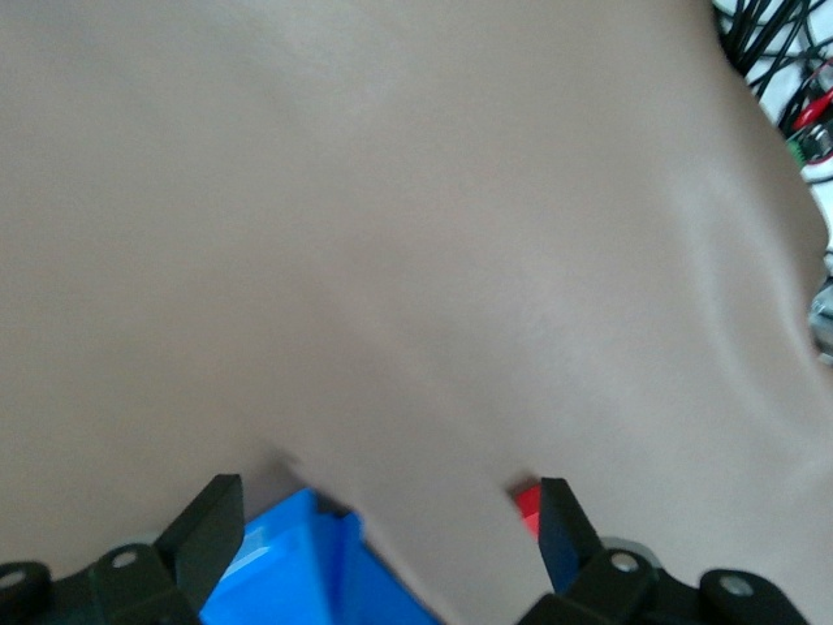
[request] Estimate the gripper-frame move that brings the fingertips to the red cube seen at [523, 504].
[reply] 0.12 metres right, 0.16 metres down, 0.35 metres forward.
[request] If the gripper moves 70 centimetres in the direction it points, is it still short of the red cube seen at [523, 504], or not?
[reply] No.
